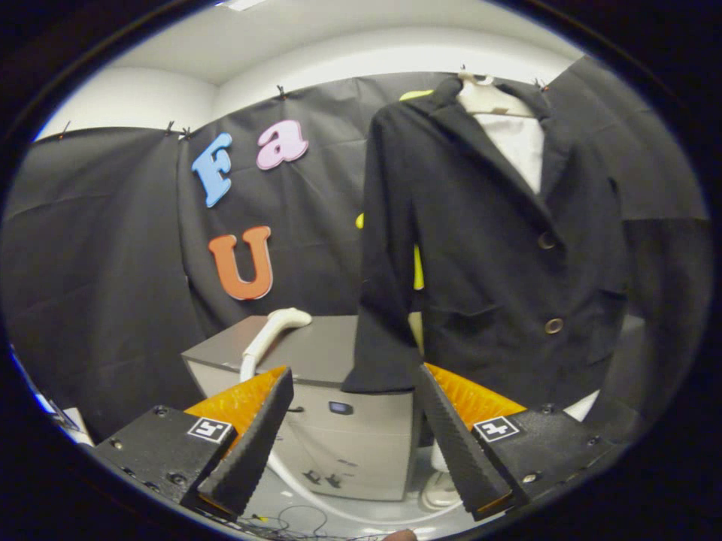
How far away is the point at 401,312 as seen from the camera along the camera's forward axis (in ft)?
1.089

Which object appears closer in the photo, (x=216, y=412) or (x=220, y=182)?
(x=216, y=412)

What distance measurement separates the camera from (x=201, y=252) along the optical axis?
82.2 centimetres

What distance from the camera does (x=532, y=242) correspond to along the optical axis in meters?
0.234

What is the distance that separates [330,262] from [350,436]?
22.53 inches

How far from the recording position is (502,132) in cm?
25.0

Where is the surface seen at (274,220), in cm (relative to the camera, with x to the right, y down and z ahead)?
(-29.5, -19.6, 77.3)

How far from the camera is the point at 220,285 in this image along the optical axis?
843mm

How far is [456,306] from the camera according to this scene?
26.6 cm

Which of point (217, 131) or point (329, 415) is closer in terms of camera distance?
point (329, 415)

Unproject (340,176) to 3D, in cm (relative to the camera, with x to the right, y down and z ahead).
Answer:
(-6.5, -34.4, 71.5)

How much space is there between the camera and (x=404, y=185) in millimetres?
301

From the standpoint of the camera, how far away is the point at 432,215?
272 mm

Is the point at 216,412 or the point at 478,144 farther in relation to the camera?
the point at 478,144

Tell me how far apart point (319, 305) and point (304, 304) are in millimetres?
51

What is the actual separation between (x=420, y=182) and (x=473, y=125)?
0.132 metres

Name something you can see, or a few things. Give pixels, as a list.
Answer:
- pale hanger (496, 96)

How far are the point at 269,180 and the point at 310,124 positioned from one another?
0.932 feet
